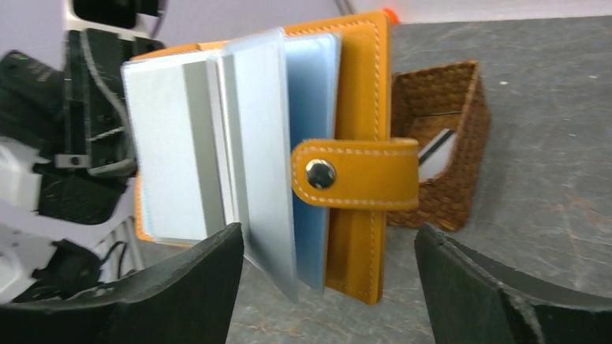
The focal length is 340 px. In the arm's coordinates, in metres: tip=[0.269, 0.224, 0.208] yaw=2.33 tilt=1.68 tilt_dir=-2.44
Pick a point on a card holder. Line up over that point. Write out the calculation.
Card holder: pixel (354, 171)
Going straight down, the gripper lands at: (329, 228)
Offset right in the picture ≈ 0.026 m
Offset up in the picture ≈ -0.010 m (measured parallel to the ground, though from here the point appears above the landing spot)
Picture right, in the arm's axes = (cos(yaw), sin(yaw)) = (cos(2.33), sin(2.33)) = (-0.688, 0.725)
Picture up, in the arm's axes = (-sin(yaw), cos(yaw)) = (-0.725, -0.688)
Move = offset right · picture right + offset up · picture up = 0.026 · (-0.688, 0.725) + (-0.010) · (-0.725, -0.688) = (-0.011, 0.026) m
Target = tip + move = (0.269, 0.224) + (-0.011, 0.026) = (0.258, 0.250) m
Distance to move = √((-0.011)² + 0.026²) = 0.028 m
Lined up already (within 0.02 m)? 0.028 ≥ 0.02, so no
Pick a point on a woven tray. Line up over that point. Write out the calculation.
Woven tray: pixel (438, 92)
Going straight down, the gripper lands at: (329, 228)
Offset right in the picture ≈ 0.081 m
Offset up in the picture ≈ 0.316 m
Picture right, in the arm's axes = (cos(yaw), sin(yaw)) = (cos(2.33), sin(2.33)) = (-0.688, 0.725)
Picture up, in the arm's axes = (-sin(yaw), cos(yaw)) = (-0.725, -0.688)
Move = offset right · picture right + offset up · picture up = 0.081 · (-0.688, 0.725) + 0.316 · (-0.725, -0.688) = (-0.285, -0.159) m
Target = tip + move = (0.269, 0.224) + (-0.285, -0.159) = (-0.016, 0.065) m
Distance to move = √((-0.285)² + (-0.159)²) = 0.326 m
Lined up already (within 0.02 m)? 0.326 ≥ 0.02, so no
